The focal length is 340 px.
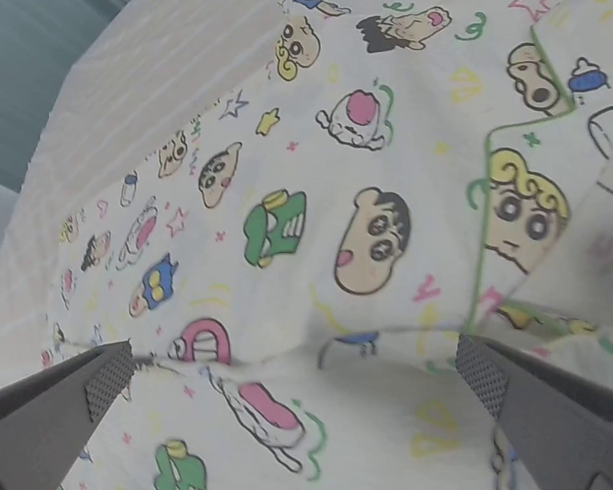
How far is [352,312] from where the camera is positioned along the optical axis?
0.498ft

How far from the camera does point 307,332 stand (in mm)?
160

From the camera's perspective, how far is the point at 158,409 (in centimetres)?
18.6

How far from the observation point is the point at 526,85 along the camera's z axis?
0.14 metres

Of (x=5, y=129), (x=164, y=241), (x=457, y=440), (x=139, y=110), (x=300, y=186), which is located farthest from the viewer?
(x=5, y=129)

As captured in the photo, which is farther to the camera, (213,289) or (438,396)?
(213,289)

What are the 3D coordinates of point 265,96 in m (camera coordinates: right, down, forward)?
(-0.032, -0.114, 0.249)

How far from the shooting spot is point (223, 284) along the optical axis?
0.673 feet

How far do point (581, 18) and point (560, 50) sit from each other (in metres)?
0.02

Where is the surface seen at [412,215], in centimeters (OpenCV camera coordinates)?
(4.6, -1.2, 14.7)

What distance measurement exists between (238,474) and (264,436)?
2.6 cm

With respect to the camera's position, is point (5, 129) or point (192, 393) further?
point (5, 129)

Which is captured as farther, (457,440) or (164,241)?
(164,241)

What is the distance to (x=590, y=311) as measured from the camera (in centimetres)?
10.6

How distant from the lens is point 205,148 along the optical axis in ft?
0.89

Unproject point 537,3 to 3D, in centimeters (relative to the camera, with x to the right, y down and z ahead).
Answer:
(13.3, -12.7, 14.2)

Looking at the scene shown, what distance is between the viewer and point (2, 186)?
5.739 ft

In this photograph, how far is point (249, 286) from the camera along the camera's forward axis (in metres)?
0.19

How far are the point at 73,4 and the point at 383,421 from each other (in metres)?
1.74

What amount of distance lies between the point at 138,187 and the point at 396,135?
263 mm

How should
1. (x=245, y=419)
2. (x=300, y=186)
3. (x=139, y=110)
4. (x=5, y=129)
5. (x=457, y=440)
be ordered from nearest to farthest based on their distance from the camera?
(x=457, y=440) < (x=245, y=419) < (x=300, y=186) < (x=139, y=110) < (x=5, y=129)

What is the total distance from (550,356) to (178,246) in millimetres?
230

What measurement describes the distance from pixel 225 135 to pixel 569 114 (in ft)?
0.76
